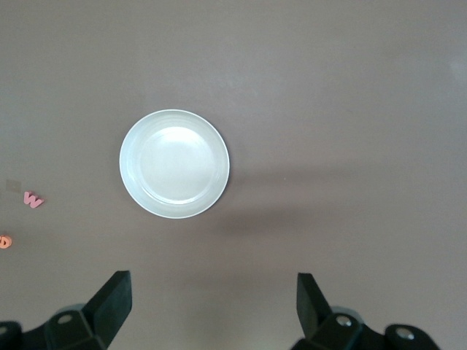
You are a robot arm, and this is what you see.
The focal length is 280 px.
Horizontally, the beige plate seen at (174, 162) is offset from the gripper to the left.
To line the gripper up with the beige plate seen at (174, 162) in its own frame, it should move 10.0 centimetres to the left and 4.2 centimetres up.
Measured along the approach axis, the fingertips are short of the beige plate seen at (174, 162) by 37.2 centimetres.
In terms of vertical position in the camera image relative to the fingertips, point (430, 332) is further down.
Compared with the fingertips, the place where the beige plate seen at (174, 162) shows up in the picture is higher.
